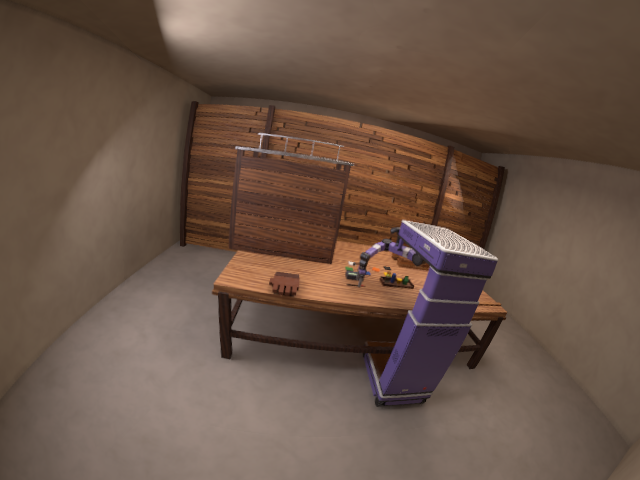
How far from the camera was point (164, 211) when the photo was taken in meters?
3.703

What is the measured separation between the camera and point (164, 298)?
8.754 feet

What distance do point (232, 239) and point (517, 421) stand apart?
11.742 feet

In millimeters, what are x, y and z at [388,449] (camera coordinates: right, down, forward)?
(518, 1583, 1379)

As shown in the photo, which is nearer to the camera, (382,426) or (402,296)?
(382,426)

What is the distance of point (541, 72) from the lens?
107.4cm

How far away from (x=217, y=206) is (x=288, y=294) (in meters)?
2.935

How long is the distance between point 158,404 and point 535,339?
508.0 centimetres

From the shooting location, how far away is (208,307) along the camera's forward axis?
9.024ft

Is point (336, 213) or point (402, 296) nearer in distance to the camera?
point (402, 296)

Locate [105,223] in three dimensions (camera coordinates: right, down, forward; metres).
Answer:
(-2.570, -0.198, 2.228)

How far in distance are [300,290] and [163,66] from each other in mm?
3511

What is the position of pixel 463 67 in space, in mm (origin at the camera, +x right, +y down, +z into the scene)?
(1284, -1543, 1610)

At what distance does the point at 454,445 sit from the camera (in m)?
1.360

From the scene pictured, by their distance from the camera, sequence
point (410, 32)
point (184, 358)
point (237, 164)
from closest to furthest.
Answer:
point (410, 32), point (184, 358), point (237, 164)

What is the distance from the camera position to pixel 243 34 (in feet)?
5.685

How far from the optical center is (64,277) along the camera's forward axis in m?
1.577

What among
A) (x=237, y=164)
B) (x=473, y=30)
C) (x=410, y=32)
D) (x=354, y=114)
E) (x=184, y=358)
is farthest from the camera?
(x=354, y=114)

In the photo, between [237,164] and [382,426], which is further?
[237,164]

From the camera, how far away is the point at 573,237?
7.987 ft

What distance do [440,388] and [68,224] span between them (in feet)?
13.501

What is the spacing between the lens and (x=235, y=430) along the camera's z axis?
137.8 cm

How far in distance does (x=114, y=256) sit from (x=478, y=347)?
14.845 ft
